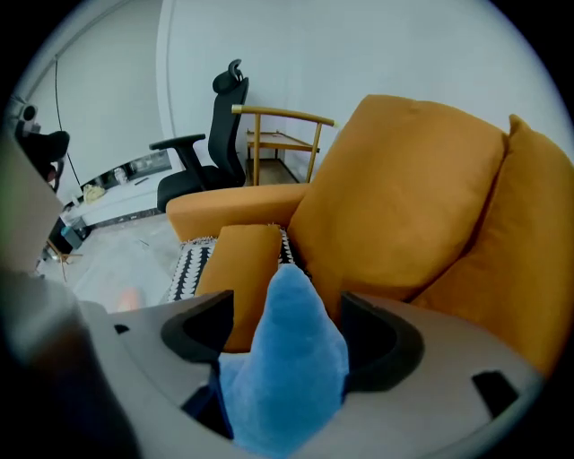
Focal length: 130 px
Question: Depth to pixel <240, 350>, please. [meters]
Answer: 0.171 m

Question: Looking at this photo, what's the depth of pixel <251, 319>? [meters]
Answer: 0.210 m

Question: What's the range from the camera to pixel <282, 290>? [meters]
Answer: 0.120 m

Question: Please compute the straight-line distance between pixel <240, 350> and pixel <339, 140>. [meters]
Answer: 0.494 m

